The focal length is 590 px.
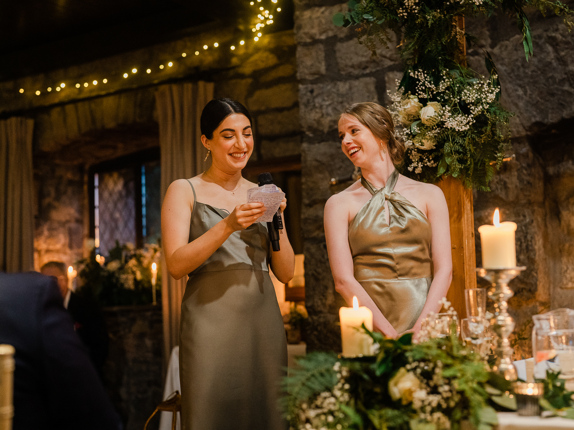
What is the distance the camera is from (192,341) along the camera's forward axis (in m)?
2.09

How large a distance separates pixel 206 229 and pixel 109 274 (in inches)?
152

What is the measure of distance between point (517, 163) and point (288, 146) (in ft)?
7.09

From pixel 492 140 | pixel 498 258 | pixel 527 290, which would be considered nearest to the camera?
pixel 498 258

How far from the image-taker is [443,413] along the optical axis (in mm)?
1162

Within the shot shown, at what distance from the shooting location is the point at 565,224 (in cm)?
340

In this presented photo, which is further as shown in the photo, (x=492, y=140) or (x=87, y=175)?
(x=87, y=175)

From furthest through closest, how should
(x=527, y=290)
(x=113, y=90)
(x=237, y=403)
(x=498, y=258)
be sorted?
(x=113, y=90), (x=527, y=290), (x=237, y=403), (x=498, y=258)

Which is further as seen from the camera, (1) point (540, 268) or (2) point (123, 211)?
(2) point (123, 211)

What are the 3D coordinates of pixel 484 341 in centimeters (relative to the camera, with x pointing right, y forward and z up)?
(48, 143, -31)

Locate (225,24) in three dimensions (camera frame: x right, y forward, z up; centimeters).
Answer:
(-54, 518, 168)

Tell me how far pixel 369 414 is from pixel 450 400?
0.16 metres

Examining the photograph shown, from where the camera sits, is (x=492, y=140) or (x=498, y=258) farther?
(x=492, y=140)

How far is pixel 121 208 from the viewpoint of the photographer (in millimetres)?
6747

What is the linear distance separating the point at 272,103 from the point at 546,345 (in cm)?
406

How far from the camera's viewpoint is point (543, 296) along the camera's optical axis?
3281 millimetres

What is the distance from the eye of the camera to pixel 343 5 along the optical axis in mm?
3587

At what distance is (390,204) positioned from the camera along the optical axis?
2331 mm

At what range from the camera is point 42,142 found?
631 cm

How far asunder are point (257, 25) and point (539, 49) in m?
2.40

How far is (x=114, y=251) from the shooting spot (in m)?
5.84

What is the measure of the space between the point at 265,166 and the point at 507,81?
249cm

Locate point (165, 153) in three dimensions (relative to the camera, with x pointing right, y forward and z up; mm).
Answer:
(-1132, 5507, 579)
